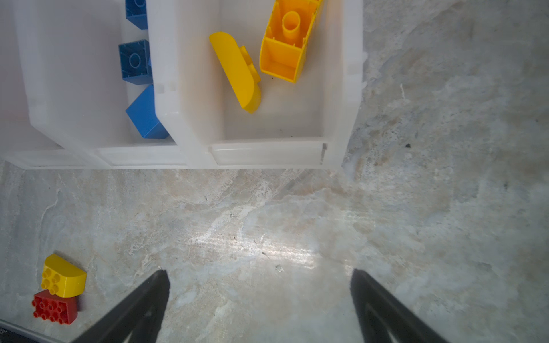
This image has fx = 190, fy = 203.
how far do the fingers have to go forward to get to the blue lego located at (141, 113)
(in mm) 129 mm ahead.
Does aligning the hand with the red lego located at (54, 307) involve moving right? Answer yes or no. no
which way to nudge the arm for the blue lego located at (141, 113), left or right I'm going with left.
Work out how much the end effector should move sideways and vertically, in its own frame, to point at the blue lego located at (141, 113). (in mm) Move the gripper 112 mm left and 50 mm up.
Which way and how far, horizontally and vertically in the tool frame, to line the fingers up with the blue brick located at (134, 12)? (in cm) Move 12.1 cm left and 13.3 cm up.
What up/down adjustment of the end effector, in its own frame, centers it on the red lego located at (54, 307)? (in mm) The up/down offset of the red lego located at (54, 307) from the tool axis, in gripper coordinates, is 194 mm down.
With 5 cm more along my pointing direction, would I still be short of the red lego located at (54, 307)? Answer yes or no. yes
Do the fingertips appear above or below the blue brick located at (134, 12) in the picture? The fingertips appear below the blue brick located at (134, 12) in the picture.
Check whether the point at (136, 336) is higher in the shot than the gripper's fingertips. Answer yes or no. No.
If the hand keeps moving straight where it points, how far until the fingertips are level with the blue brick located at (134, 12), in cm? Still 17.4 cm.
